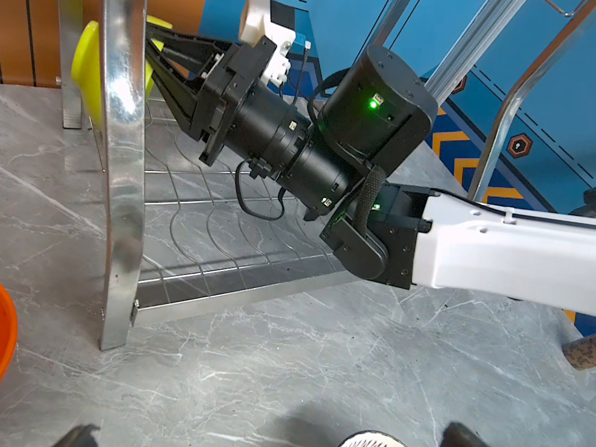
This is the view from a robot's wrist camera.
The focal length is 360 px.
* **closer to camera (the spot at pixel (523, 95) vs the spot at pixel (412, 133)):** the spot at pixel (412, 133)
* **camera depth of the spot at pixel (251, 39):** 31.7cm
* **the spot at pixel (67, 379) depth from viewpoint:** 25.8cm
* **depth order the spot at pixel (575, 361) vs the spot at pixel (124, 88) - farther:** the spot at pixel (575, 361)
* **the spot at pixel (163, 184) camera distance:** 41.9cm
* **the spot at pixel (575, 361) / the spot at pixel (67, 379) distance:** 67.6cm
* **the spot at pixel (412, 133) / the spot at pixel (251, 39) distance:** 16.4cm
